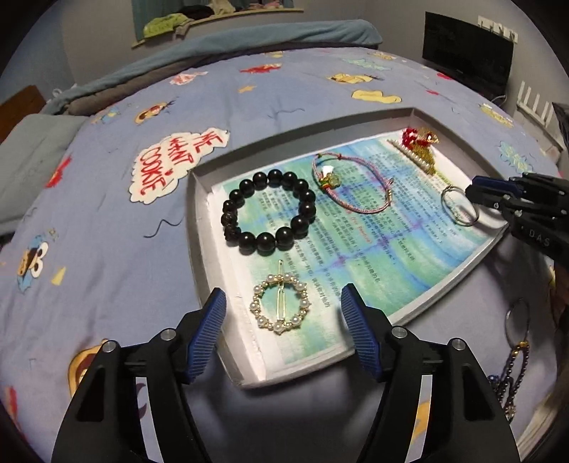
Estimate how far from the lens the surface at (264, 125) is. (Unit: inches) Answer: ~11.0 in
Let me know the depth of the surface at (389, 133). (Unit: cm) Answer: ~23.9 cm
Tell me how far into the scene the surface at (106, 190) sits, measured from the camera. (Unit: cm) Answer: ~23.7 cm
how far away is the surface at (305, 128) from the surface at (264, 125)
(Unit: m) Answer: ~0.097 m
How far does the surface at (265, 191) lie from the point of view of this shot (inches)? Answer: ~8.0 in
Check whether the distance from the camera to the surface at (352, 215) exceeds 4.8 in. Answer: yes
